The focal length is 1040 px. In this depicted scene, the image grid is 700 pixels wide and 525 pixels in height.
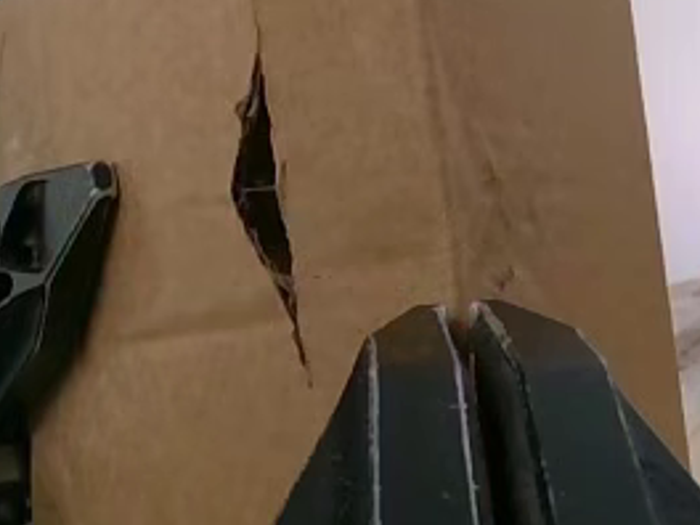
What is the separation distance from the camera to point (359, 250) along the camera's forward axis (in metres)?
0.110

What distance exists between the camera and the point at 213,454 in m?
0.131

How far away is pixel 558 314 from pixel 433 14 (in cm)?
3.7

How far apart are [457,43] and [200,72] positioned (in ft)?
0.124

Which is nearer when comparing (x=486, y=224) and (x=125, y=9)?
(x=486, y=224)

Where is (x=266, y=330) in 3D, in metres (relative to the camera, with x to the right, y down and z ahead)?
(-0.010, 0.008, 0.122)

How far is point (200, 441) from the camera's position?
13.3 centimetres

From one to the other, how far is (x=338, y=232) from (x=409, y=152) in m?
0.013

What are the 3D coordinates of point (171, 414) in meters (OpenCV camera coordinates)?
(-0.024, 0.020, 0.139)

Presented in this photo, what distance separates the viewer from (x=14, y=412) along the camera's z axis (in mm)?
177

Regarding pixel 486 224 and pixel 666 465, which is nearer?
pixel 666 465

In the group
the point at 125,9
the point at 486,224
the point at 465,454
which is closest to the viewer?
the point at 465,454

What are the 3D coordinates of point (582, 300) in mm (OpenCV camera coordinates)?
(28, 5, 123)

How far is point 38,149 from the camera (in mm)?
170

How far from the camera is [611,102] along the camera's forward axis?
14.1 centimetres

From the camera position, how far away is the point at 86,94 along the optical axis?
0.155 metres

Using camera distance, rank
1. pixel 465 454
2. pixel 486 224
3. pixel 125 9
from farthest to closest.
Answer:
pixel 125 9
pixel 486 224
pixel 465 454

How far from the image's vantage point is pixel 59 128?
163mm

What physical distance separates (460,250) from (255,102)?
34 mm

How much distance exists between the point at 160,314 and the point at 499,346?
63mm

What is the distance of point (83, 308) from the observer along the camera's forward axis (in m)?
0.159

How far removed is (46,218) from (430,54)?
0.077 m
